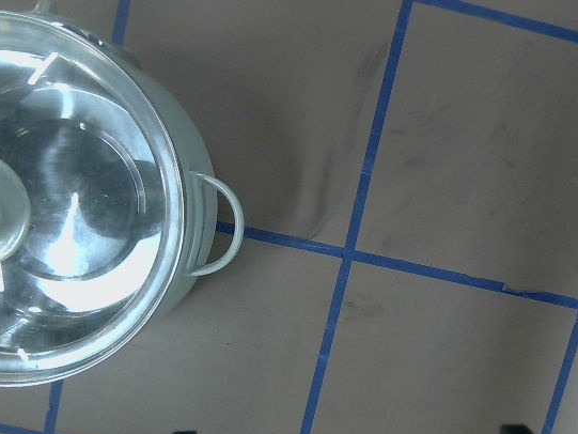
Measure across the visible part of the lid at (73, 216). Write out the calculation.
Actual span ~ 22.1 cm
Edges: (73, 33), (73, 372)
Span in the image = 372 - 33 = 339 px
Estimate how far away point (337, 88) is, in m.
0.45
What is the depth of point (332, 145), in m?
0.45
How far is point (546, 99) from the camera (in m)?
0.45
